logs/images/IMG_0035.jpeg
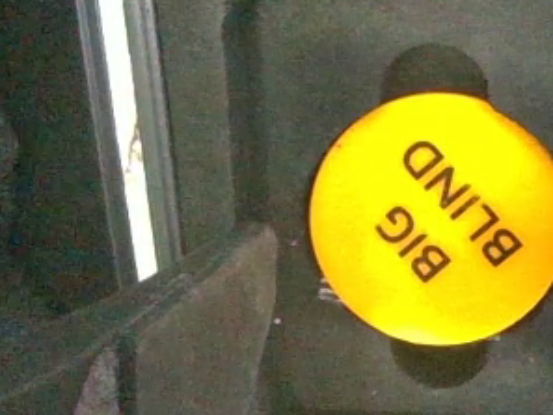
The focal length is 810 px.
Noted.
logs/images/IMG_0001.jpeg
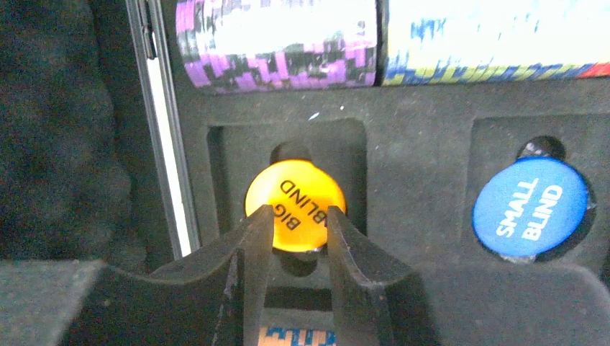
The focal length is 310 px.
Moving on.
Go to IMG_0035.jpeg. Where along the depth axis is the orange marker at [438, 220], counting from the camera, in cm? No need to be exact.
about 15 cm

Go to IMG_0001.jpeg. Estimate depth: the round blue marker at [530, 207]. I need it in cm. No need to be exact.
about 14 cm

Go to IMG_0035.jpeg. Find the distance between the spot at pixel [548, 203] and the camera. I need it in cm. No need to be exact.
about 14 cm

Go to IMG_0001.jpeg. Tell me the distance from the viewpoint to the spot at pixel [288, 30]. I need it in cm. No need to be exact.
about 10 cm

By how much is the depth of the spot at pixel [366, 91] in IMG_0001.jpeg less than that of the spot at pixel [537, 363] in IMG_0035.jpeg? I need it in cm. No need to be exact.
4 cm

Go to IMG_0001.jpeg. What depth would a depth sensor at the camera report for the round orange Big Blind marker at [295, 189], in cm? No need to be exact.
about 15 cm

